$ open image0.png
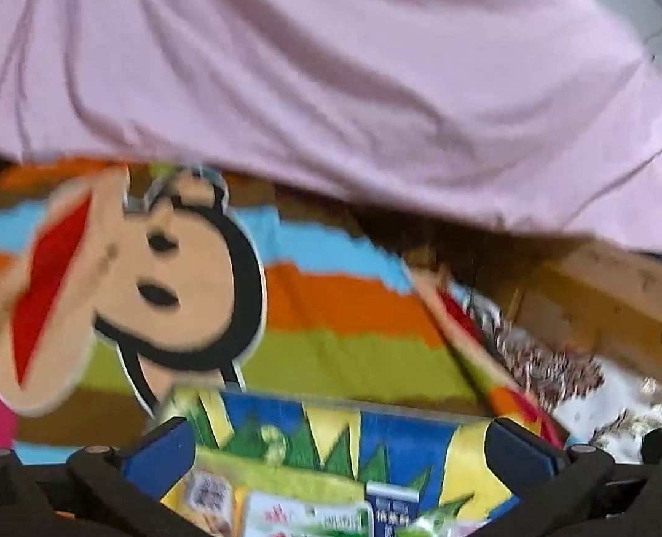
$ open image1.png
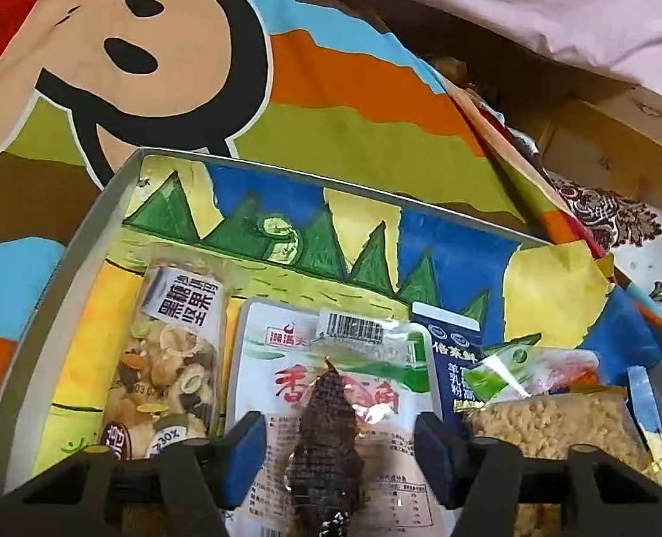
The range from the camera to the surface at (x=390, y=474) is 6.5 in.
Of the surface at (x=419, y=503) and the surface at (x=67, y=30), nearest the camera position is the surface at (x=419, y=503).
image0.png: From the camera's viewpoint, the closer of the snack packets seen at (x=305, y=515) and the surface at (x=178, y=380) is the snack packets seen at (x=305, y=515).
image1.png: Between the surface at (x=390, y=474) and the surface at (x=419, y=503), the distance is 0.6 in.
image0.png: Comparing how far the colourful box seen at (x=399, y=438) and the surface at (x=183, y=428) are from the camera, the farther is the colourful box seen at (x=399, y=438).
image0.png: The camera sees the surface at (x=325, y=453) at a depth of 14.7 in.
